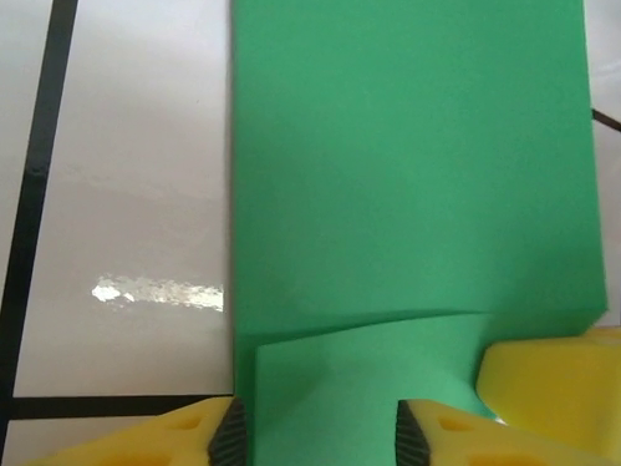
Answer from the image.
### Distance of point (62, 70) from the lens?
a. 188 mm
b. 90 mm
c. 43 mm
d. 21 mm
b

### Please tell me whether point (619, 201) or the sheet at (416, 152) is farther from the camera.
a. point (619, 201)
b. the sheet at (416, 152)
a

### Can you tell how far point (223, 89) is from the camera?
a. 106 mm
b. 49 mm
a

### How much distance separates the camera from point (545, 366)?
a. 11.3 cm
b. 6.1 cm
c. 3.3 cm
a

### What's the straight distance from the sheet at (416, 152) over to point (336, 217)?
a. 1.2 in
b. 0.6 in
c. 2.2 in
a

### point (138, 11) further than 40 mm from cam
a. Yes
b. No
a

